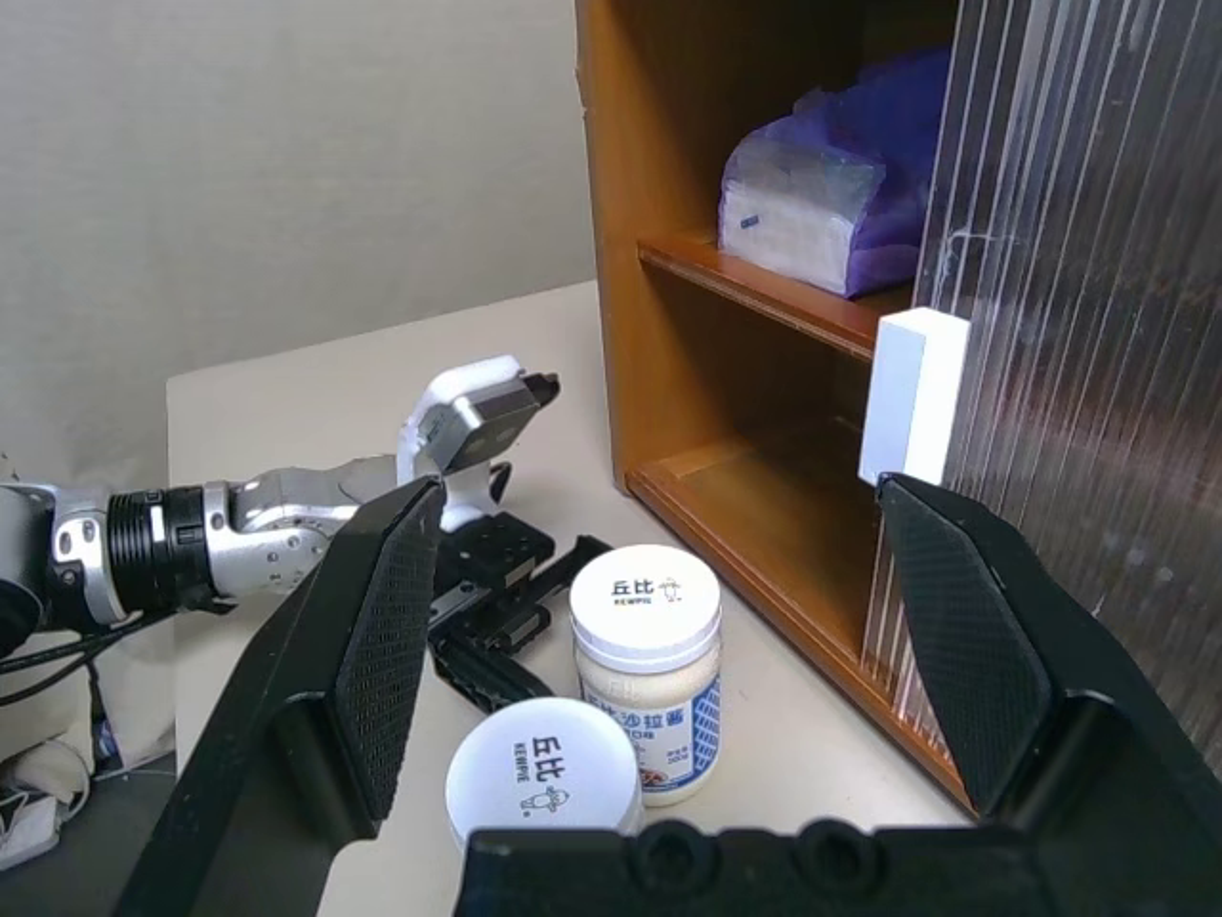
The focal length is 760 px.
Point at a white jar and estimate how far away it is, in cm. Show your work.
Position in the image: (646, 600)
Edge pixels: (646, 545), (646, 805)
Apparent size = 805 - 545 = 260 px
Physical size ≈ 9.3 cm
Distance from the camera = focal length · physical size / apparent size = 760 · 9.3 / 260 = 27.2 cm
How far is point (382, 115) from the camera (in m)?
0.85
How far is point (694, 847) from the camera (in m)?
0.06
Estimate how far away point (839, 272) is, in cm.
27.7
